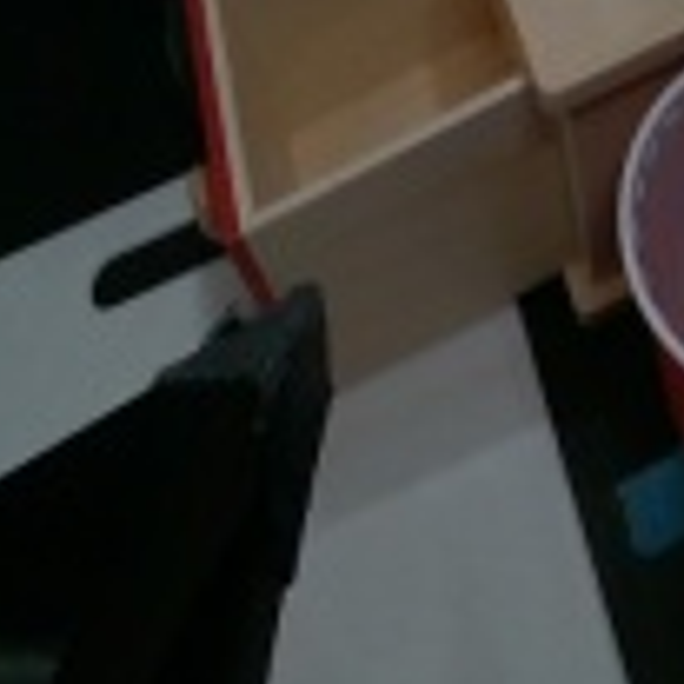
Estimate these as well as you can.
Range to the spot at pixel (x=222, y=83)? 408 mm.
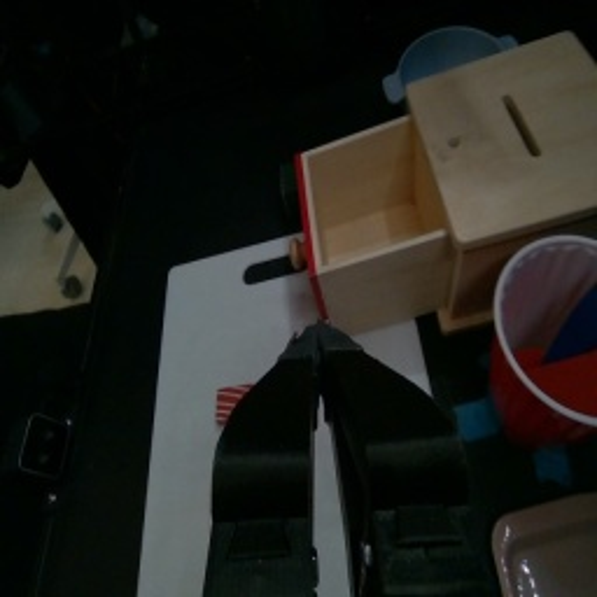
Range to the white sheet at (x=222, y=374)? 392 mm.
